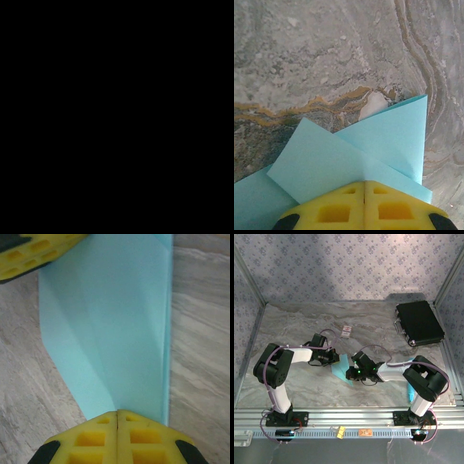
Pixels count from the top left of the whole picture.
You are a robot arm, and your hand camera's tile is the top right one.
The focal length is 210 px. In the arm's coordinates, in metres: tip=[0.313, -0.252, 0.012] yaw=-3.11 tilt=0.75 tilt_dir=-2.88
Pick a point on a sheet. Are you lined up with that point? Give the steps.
Sheet: at (346, 156)
Spot straight below the gripper: (360, 191)
Error right in the picture ≈ -0.011 m
Error up in the picture ≈ 0.023 m
Picture right, in the arm's axes = (cos(yaw), sin(yaw)) = (cos(-3.11), sin(-3.11)) = (-1.000, -0.032)
Picture up, in the arm's axes = (-sin(yaw), cos(yaw)) = (0.032, -1.000)
Move = error right * picture right + error up * picture up = -0.011 * (-1.000, -0.032) + 0.023 * (0.032, -1.000) = (0.012, -0.023) m
Goal = tip + move = (0.313, -0.252) + (0.012, -0.023) = (0.325, -0.275) m
Length of the move = sqrt(0.012^2 + (-0.023)^2) = 0.026 m
Lined up (within 0.02 m)? 0.026 >= 0.02, so no
